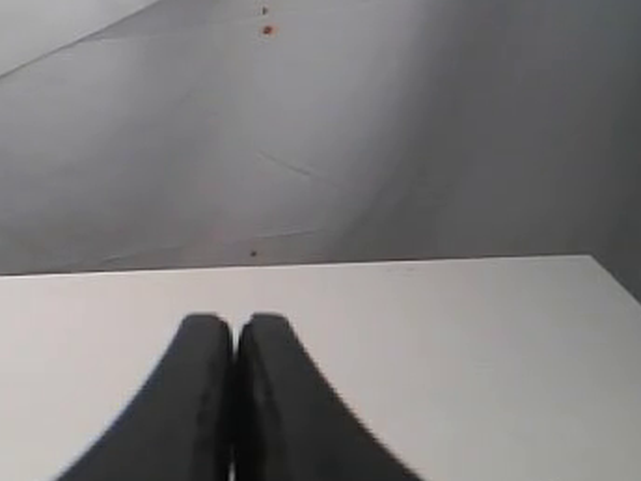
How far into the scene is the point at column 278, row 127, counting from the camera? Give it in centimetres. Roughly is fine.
97 centimetres
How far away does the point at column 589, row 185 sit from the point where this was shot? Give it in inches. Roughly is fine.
41 inches
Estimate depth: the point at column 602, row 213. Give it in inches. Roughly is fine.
42 inches
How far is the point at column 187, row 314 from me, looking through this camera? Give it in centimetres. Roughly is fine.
64 centimetres
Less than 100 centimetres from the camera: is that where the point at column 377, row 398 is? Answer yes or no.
yes
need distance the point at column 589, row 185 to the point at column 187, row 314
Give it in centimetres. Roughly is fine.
57 centimetres
